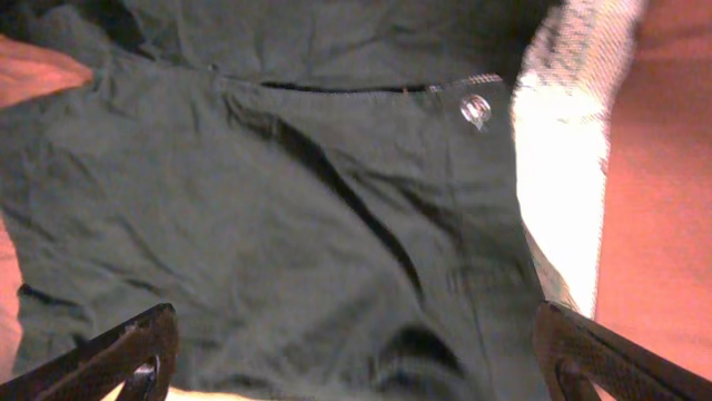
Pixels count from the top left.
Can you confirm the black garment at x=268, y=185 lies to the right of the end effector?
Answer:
no
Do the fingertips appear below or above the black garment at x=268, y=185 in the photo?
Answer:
below
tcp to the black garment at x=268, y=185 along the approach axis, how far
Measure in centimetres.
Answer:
19.1 centimeters
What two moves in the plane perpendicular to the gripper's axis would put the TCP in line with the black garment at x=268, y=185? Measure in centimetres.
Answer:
left by 6.7 centimeters, then down by 3.7 centimeters
